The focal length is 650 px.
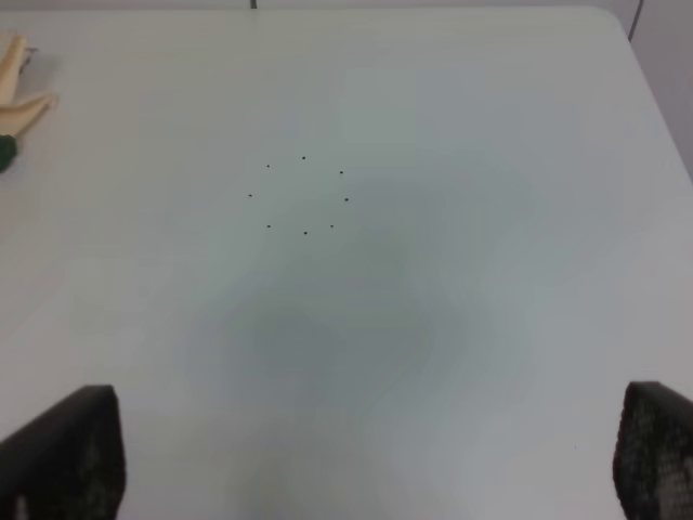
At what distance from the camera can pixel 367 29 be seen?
670 millimetres

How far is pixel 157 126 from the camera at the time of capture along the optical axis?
0.584 metres

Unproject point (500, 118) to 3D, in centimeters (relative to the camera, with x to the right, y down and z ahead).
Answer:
(13.6, -12.7, 57.1)

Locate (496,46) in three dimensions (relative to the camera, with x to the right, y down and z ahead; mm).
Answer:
(149, -213, 641)

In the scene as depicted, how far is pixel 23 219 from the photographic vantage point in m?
0.516

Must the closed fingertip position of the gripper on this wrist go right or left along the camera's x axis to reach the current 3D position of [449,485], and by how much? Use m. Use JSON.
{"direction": "right", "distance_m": 0.055}

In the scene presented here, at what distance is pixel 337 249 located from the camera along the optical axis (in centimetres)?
48.2

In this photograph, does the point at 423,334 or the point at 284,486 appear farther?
the point at 423,334

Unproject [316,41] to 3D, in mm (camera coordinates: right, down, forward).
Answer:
(-27, -224, 660)

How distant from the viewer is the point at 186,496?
0.369m

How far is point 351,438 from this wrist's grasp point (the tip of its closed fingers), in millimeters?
278

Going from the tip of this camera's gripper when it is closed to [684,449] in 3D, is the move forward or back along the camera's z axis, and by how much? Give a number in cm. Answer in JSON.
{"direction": "back", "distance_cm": 2.1}

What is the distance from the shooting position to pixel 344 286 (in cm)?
46.0

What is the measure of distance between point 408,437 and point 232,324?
0.142 metres

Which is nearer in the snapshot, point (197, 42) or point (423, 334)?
point (423, 334)

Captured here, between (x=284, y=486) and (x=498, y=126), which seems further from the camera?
(x=498, y=126)

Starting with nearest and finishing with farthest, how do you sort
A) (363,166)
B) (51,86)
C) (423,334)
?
(423,334) < (363,166) < (51,86)

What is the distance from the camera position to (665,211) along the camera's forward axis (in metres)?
0.493

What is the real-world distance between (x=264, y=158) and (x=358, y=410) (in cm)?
24.6

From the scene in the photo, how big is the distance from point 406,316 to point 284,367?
0.293 ft

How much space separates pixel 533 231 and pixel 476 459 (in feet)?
0.612

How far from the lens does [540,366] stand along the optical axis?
16.28 inches

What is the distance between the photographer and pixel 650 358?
414 millimetres

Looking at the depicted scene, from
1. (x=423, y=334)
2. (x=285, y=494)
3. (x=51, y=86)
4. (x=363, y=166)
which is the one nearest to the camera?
(x=285, y=494)

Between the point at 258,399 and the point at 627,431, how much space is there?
0.312m

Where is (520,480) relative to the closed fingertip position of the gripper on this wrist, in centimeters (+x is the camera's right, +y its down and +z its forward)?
(9.4, 9.0, 24.8)

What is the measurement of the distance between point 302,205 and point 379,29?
0.844 feet
